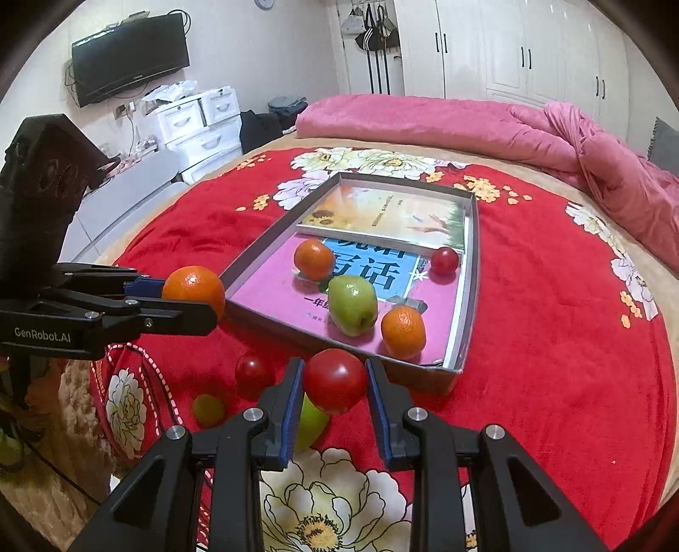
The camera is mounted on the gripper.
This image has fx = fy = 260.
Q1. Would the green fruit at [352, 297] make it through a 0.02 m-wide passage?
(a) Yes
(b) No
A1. b

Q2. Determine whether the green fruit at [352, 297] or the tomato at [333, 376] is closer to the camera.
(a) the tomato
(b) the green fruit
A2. a

